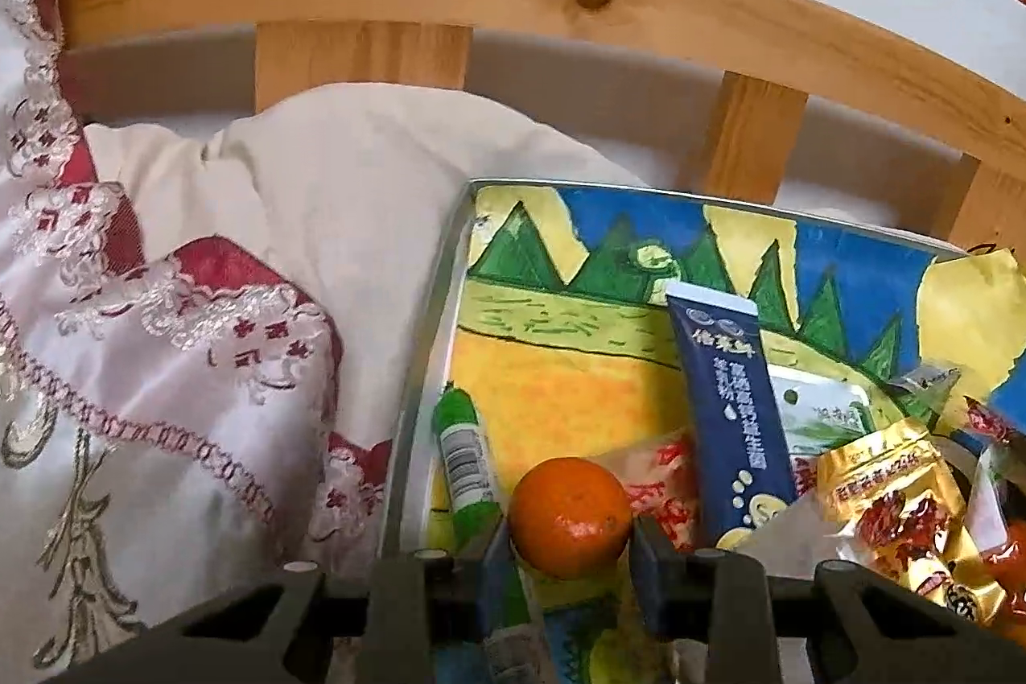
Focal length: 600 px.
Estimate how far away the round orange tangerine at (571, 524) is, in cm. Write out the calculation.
Physical size ~ 3.1 cm
Edges: (559, 458), (582, 577)
Size in pixels = sqrt((582 - 559)**2 + (577 - 458)**2) = 121 px
Depth = focal length * physical size / size in pixels = 600 * 3.1 / 121 = 15.4 cm
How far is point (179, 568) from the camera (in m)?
0.12
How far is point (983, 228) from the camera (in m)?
0.34
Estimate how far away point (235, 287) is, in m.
0.18
